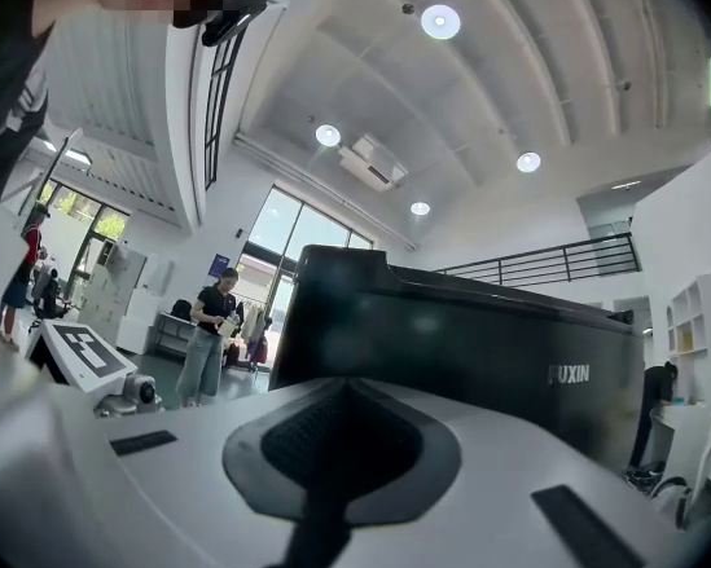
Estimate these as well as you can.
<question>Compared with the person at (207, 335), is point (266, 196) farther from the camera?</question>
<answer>Yes.</answer>
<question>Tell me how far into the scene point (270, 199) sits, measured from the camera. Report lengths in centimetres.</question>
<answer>467.9 cm.</answer>
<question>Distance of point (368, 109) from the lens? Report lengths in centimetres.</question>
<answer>374.4 cm.</answer>
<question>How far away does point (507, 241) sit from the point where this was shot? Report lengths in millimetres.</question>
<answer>4249 mm.</answer>
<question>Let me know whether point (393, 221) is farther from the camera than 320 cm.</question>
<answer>Yes.</answer>
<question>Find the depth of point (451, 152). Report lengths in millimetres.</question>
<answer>4289 mm.</answer>
